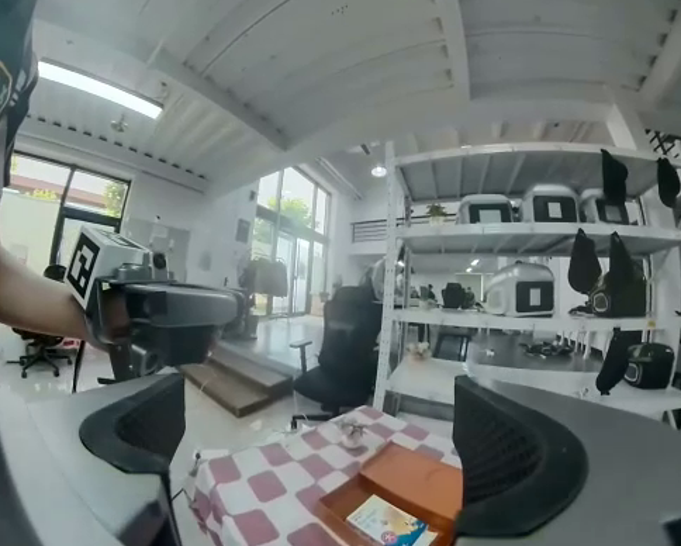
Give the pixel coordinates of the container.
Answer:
[421, 484]

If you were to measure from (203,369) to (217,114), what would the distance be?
9.504ft

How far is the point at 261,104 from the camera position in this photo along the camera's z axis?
5.716 feet

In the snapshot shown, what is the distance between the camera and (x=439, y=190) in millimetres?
1450

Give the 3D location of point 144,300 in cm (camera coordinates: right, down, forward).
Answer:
(-18.1, 2.6, 15.0)

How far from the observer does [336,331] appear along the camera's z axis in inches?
70.36

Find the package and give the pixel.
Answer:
[387,529]

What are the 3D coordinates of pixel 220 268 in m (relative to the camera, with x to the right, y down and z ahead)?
(-2.184, -0.093, 3.522)

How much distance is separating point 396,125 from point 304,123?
994mm

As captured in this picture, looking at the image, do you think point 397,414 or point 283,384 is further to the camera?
point 283,384

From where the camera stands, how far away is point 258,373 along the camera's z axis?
2.032 meters

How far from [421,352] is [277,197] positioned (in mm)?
4897

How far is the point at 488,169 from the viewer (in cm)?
108.4

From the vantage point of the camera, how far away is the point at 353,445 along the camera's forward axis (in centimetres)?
52.4

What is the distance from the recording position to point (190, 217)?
10.025 feet

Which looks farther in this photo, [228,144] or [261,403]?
[228,144]

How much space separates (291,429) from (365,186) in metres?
6.894

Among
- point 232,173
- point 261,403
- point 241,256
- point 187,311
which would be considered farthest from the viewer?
point 241,256

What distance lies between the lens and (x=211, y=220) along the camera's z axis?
3.401 metres
